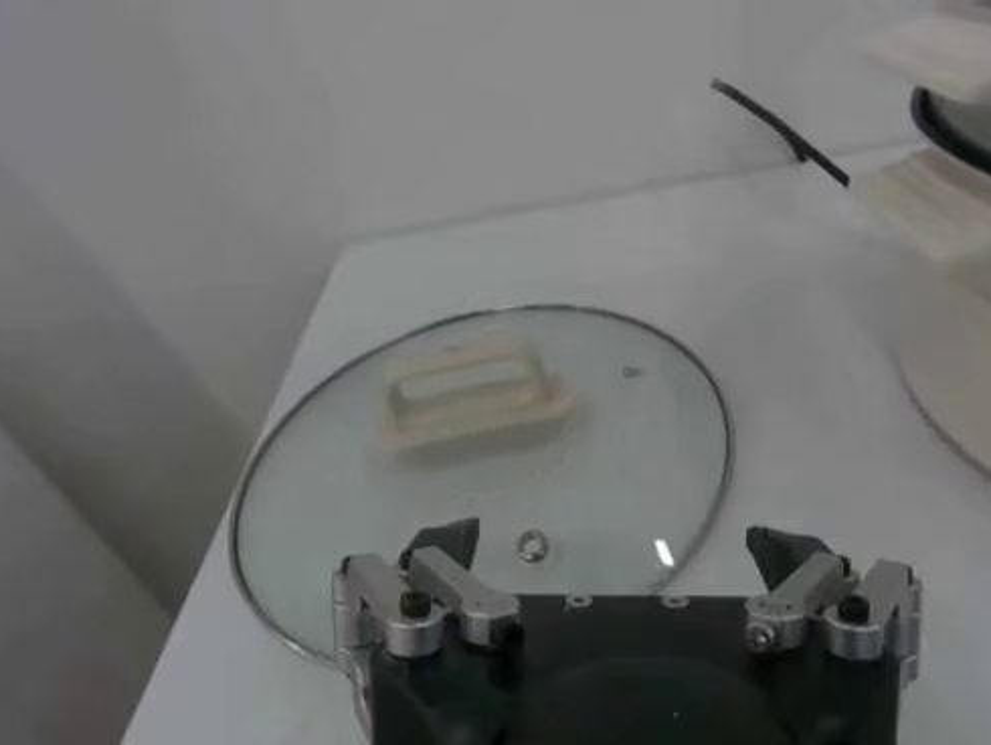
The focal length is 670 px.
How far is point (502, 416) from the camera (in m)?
0.356
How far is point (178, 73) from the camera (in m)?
0.537
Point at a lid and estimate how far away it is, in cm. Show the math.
Pixel: (532, 420)
Endpoints: (234, 519), (727, 419)
Span in the image = √((727 − 234)² + (519 − 419)²) = 503 px
Real span ≈ 27.9 cm
Depth = focal length × real span ÷ span in the image = 670 × 27.9 ÷ 503 = 37.2 cm
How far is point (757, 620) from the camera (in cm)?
15.0
